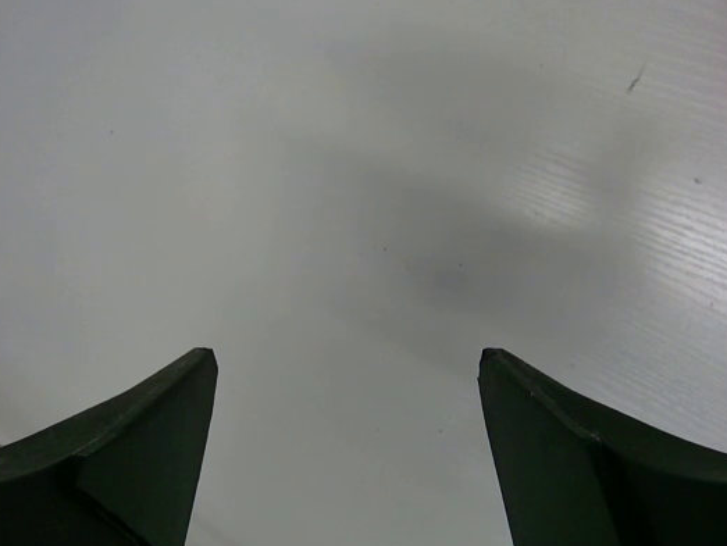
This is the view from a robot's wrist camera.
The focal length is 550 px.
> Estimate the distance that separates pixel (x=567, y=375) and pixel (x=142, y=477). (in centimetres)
About 25.7 cm
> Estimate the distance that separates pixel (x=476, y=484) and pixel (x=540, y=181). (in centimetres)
About 18.3 cm
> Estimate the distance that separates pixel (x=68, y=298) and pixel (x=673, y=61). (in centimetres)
About 45.2 cm
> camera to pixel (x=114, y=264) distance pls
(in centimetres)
About 42.2 cm
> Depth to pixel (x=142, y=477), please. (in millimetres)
About 95 mm
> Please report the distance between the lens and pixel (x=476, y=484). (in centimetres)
About 33.1 cm
